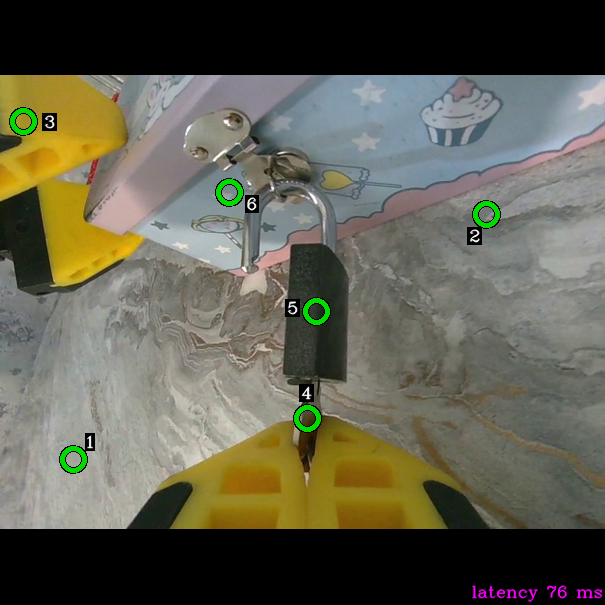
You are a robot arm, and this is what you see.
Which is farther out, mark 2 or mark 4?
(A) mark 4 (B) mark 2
B

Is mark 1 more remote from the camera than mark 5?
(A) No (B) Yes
B

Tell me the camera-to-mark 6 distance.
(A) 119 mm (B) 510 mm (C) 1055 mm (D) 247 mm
A

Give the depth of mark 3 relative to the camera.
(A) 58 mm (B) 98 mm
B

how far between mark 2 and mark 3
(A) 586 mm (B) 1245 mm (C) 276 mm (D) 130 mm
D

